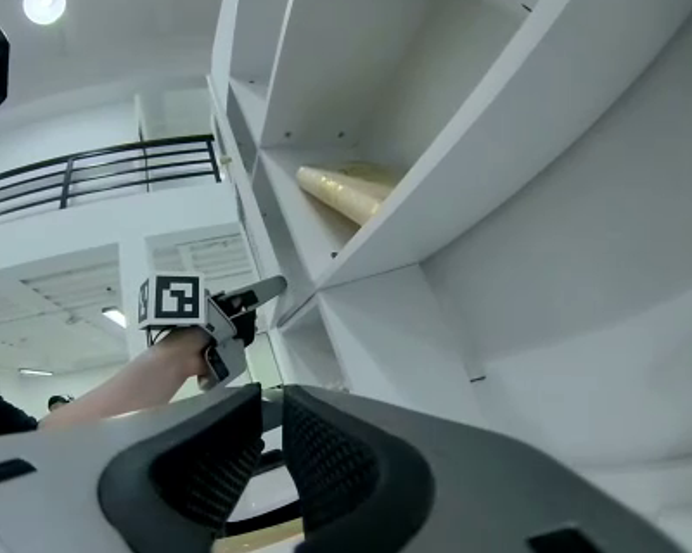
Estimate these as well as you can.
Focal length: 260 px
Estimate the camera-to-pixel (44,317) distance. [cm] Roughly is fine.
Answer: 202 centimeters
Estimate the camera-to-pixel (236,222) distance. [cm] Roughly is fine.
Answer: 200 centimeters
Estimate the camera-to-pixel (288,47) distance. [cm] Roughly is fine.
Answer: 31 centimeters
